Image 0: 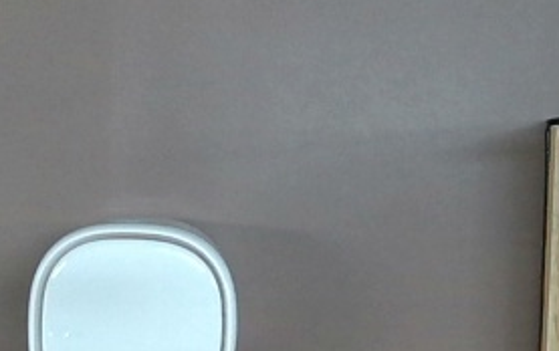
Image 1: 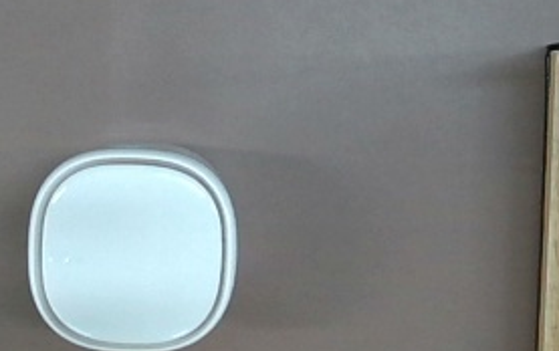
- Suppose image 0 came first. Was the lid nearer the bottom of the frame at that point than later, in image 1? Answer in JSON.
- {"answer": "yes"}
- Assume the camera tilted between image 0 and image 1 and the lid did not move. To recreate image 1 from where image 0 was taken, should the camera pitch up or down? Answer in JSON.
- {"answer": "down"}
